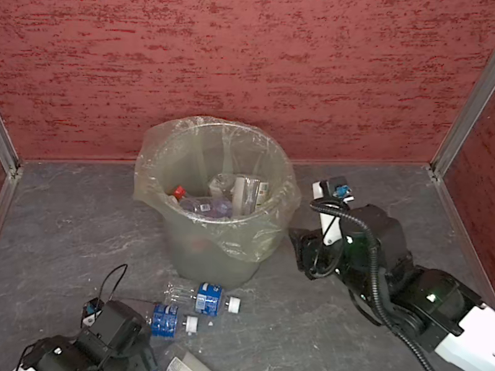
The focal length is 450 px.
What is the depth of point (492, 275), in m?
1.065
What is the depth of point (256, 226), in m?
0.774
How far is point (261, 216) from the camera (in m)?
0.768
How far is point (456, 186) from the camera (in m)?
1.209
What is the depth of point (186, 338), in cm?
92.4
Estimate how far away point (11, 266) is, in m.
1.043
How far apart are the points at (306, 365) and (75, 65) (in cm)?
82.9
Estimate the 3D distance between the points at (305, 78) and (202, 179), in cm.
34.5
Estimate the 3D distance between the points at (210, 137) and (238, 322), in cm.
39.5
